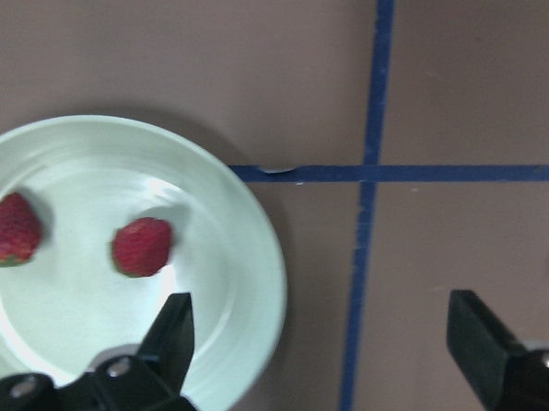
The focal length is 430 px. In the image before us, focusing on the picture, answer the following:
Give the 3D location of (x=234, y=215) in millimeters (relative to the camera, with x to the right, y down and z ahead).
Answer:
(-22, 6, 243)

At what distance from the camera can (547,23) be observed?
0.228 meters

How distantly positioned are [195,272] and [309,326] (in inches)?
3.10

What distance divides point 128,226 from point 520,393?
19.2 centimetres

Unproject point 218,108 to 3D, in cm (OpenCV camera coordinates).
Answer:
(-3.0, -5.3, 23.6)

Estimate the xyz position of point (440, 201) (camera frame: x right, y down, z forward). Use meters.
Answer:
(0.099, -0.002, 0.253)

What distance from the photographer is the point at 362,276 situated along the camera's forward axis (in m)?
0.263

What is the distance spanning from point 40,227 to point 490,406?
0.232 meters

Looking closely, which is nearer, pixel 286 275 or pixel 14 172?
pixel 14 172

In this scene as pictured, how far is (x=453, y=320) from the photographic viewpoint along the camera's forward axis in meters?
0.139

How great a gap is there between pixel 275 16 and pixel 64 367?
0.239m

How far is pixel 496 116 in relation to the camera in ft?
0.789

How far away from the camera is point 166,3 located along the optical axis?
8.75 inches

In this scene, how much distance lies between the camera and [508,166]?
248mm

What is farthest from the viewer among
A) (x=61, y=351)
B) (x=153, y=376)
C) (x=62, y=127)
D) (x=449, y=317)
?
(x=61, y=351)

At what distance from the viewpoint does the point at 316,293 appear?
265mm

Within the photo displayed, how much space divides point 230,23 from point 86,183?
0.116m

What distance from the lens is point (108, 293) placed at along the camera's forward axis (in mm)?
257

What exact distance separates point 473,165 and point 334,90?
0.093 m

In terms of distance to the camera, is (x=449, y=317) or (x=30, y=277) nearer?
(x=449, y=317)

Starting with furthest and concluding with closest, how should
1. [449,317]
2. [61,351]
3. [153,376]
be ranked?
[61,351]
[449,317]
[153,376]

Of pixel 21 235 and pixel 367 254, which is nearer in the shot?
pixel 21 235

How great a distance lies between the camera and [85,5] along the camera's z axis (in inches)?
8.74
